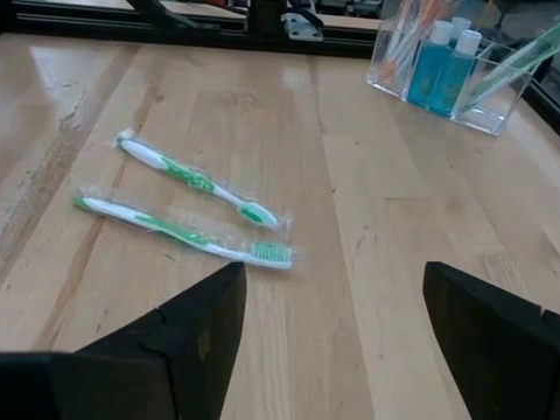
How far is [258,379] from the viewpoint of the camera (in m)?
0.217

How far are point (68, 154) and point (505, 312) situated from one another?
14.56 inches

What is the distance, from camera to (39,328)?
0.231m

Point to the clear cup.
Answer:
(494, 116)

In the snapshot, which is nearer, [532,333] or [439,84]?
[532,333]

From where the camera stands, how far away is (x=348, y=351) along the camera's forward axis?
23.2 cm

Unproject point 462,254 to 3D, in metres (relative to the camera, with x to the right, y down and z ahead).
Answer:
(0.147, 0.036, 0.294)

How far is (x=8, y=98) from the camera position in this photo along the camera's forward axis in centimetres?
40.7

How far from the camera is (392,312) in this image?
0.253 meters

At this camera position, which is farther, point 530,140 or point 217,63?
point 217,63

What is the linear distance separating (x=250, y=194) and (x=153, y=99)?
187 mm

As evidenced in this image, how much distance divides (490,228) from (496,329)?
11.24 inches

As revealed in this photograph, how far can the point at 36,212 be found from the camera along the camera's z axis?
0.297 meters

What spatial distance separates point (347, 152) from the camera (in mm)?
383

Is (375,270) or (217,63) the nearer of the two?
(375,270)

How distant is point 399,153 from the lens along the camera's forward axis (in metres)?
0.389

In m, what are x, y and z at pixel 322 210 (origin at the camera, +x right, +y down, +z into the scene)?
(0.037, 0.001, 0.319)

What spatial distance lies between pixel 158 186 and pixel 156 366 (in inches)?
11.34
